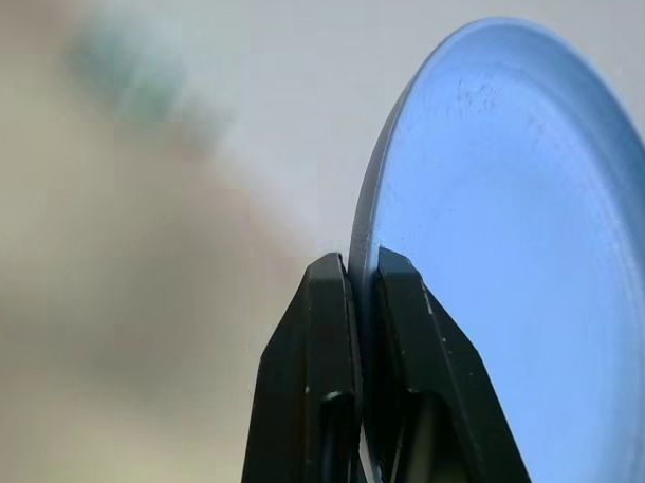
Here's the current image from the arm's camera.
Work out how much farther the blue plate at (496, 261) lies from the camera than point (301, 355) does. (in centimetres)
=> 7.8 centimeters
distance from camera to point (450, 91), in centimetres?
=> 13.8 centimeters
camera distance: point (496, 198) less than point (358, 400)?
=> no
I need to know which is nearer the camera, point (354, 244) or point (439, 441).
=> point (439, 441)
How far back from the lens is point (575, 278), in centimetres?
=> 17.5 centimeters
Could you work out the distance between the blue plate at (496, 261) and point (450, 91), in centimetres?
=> 6.0 centimeters
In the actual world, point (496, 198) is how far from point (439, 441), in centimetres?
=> 11.0 centimeters
